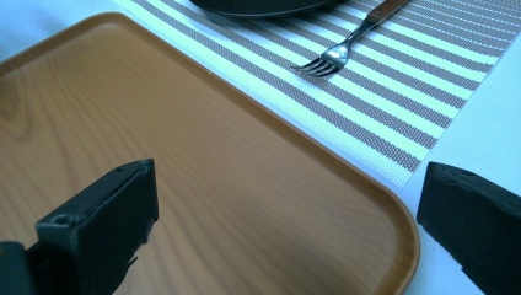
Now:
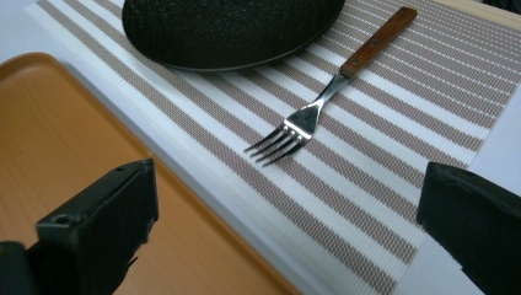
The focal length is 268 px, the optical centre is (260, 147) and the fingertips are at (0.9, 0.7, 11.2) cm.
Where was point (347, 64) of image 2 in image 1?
[372, 13]
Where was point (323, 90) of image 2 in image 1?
[351, 34]
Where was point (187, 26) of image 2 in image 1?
out of view
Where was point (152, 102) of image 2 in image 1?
[206, 46]
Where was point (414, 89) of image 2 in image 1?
[431, 33]
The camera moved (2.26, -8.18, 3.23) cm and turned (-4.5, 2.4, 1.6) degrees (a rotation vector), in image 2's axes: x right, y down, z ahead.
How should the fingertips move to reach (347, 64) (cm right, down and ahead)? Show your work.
Match in image 1: (372, 13)
Lens distortion: small
With the camera's turn undone = (372, 13) rotated by (4.5, -2.4, -1.6) degrees = (359, -15)
Disparity in y = -15 - 64 = -79 px
Pixels from centre = -15 - 147 = -162 px
Depth = (focal length * move down - pixels from centre * move ahead) / disparity = (268 * (-8.18) - (-162) * 3.23) / (-79) = (-2192.24 - (-523.26)) / (-79) = -1668.98 / (-79) = 21.1 cm
Right of the camera = (x - centre x) * depth / focal length = (347 - 260) * 21.1 / 268 = 6.8 cm
Down from the camera = (y - centre y) * depth / focal length = (64 - 147) * 21.1 / 268 = -6.5 cm
Offset = (right, down, depth) - fingertips = (6.8, -6.5, 21.1) - (0.9, 0.7, 11.2) = (5.9, -7.2, 9.9) cm
Between the fingers? no
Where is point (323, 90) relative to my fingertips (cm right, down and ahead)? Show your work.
Match in image 1: (351, 34)
Lens distortion: small
With the camera's turn undone = (351, 34) rotated by (4.5, -2.4, -1.6) degrees = (338, 8)
Disparity in y = 8 - 90 = -82 px
Pixels from centre = 8 - 147 = -139 px
Depth = (focal length * move down - pixels from centre * move ahead) / disparity = (268 * (-8.18) - (-139) * 3.23) / (-82) = (-2192.24 - (-448.97)) / (-82) = -1743.27 / (-82) = 21.3 cm
Right of the camera = (x - centre x) * depth / focal length = (323 - 260) * 21.3 / 268 = 5.0 cm
Down from the camera = (y - centre y) * depth / focal length = (90 - 147) * 21.3 / 268 = -4.5 cm
Offset = (right, down, depth) - fingertips = (5.0, -4.5, 21.3) - (0.9, 0.7, 11.2) = (4.1, -5.2, 10.1) cm
Between the fingers? no
